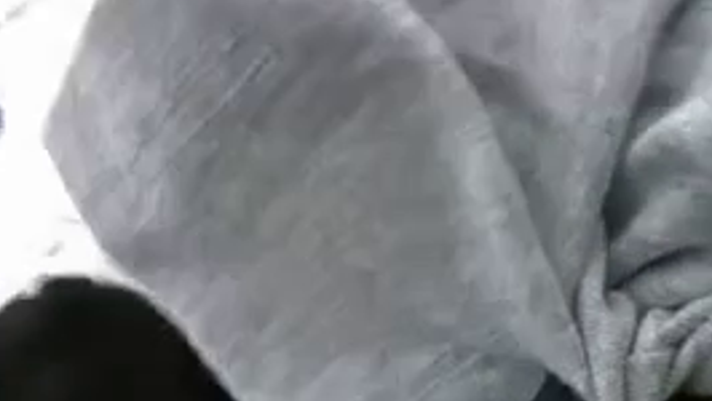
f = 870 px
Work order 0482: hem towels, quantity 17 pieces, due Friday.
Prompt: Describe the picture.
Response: A close-up, blurry view of soft grey fabric with folds at the right, a dark rounded shape at the lower left and a bright white background at the upper left.

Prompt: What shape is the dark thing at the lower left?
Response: It has a rounded, dome-like outline.

Prompt: From this vantage point, how far off is the grey cloth seen at (659, 359) (mm)? A rough figure will do. Don't use digits.
Response: Eighty-two millimetres

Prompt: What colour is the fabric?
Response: Grey

Prompt: So how far away from us is the surface at (338, 399) in this picture (mm)? A rough figure will do. Don't use digits.
Response: Ninety-eight millimetres

Prompt: What distance is the surface at (386, 46) from the camera at (mm)? A rough figure will do. Don't use digits.
Response: Ninety-seven millimetres

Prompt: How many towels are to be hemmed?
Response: 17 pieces

